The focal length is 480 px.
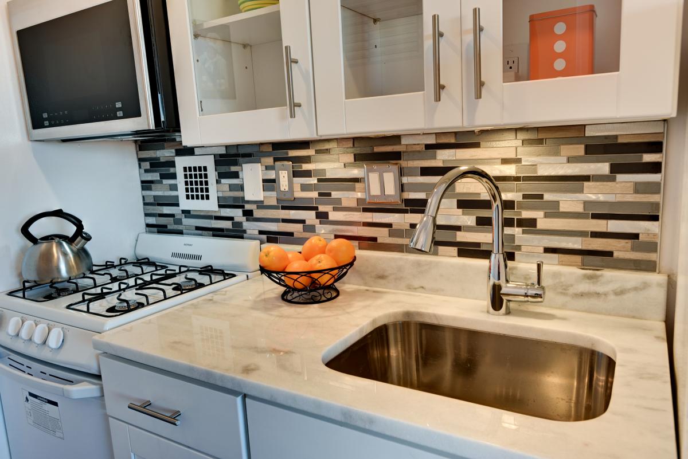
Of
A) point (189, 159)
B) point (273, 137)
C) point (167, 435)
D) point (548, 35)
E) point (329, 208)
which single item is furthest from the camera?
point (189, 159)

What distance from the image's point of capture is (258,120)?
1.31 metres

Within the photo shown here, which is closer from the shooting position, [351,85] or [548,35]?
[548,35]

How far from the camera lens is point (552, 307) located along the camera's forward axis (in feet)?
3.94

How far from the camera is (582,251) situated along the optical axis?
1175 millimetres

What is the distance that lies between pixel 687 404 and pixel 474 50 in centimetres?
70

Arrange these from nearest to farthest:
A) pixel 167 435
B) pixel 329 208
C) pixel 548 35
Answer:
pixel 548 35
pixel 167 435
pixel 329 208

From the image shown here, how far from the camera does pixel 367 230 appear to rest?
1495mm

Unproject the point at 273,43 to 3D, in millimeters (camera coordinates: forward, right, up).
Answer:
(1284, -188, 494)

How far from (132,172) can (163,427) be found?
1245 mm

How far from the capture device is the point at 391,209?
1.44 metres

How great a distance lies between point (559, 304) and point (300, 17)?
0.95 metres

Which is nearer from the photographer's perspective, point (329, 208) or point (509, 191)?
point (509, 191)

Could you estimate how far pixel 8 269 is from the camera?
1.65 meters

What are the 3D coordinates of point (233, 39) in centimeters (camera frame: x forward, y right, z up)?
(138, -31, 54)

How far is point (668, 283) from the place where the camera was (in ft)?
3.55

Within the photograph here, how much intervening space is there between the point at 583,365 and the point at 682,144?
510 mm

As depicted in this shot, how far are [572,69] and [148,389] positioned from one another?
1121mm

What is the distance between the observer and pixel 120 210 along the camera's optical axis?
6.43 feet

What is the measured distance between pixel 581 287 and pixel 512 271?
6.3 inches

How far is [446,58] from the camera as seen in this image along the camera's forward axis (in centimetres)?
100

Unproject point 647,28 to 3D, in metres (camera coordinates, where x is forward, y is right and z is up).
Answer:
(0.83, 0.52, 0.35)

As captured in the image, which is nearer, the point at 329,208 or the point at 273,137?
the point at 273,137
